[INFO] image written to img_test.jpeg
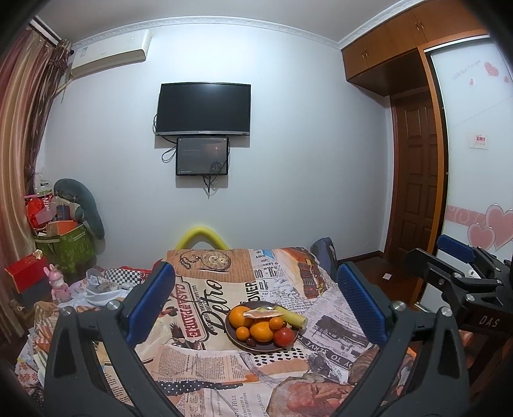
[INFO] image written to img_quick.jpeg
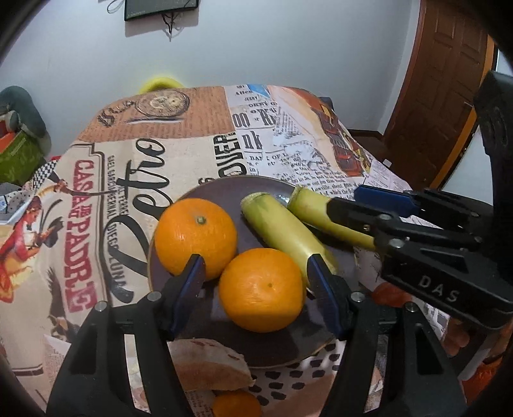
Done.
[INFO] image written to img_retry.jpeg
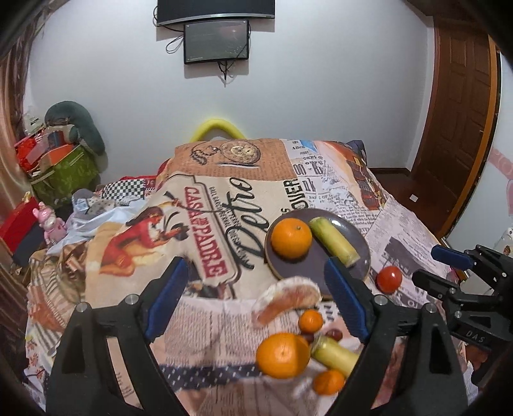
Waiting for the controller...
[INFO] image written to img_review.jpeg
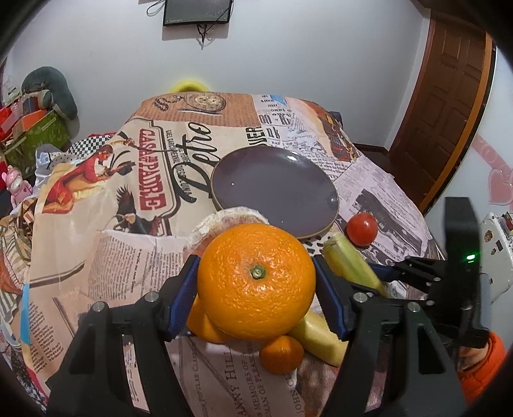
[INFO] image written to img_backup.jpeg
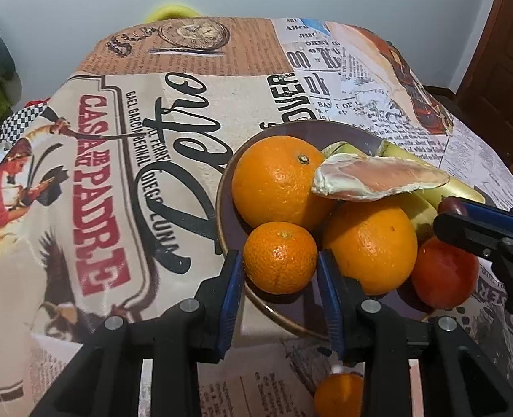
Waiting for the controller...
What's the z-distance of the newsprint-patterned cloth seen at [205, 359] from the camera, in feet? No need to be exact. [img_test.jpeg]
Around 1 foot.
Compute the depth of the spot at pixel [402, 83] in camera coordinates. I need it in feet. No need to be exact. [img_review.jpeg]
Around 4 feet.
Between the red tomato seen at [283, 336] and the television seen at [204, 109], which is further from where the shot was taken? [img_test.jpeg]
The television.
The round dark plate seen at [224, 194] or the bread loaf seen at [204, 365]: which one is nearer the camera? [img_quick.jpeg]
The bread loaf.
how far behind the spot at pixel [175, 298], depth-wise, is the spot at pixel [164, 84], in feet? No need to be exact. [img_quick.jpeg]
Around 3 feet.
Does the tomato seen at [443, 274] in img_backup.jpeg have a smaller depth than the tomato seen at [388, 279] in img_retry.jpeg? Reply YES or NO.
YES.
